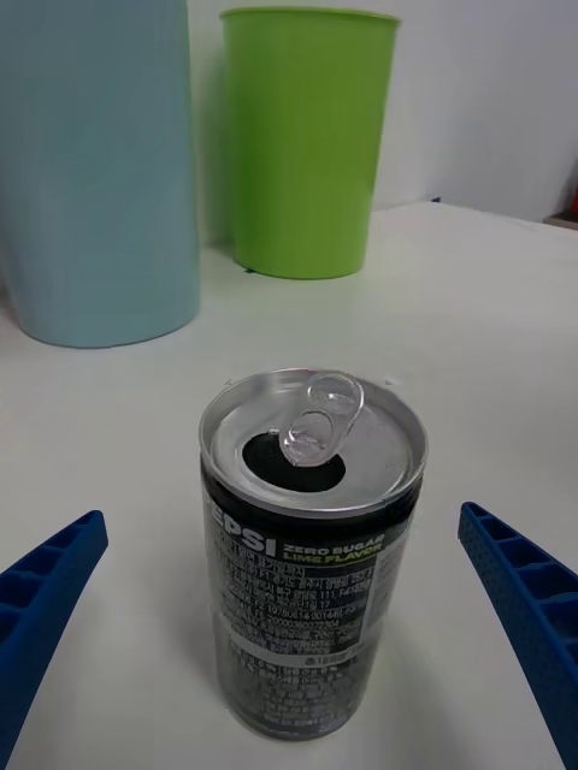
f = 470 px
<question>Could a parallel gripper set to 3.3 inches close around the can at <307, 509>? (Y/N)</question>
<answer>Y.</answer>
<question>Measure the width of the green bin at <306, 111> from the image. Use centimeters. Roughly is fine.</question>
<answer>Looks like 14 centimeters.</answer>
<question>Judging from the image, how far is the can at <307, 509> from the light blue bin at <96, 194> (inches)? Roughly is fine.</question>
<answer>Looks like 11 inches.</answer>
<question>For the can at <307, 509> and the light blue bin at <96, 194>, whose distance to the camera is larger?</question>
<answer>The light blue bin is farther.</answer>
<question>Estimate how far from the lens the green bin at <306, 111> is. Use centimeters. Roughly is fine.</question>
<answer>Approximately 41 centimeters.</answer>
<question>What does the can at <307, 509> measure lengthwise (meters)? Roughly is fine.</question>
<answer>Looks like 0.11 meters.</answer>
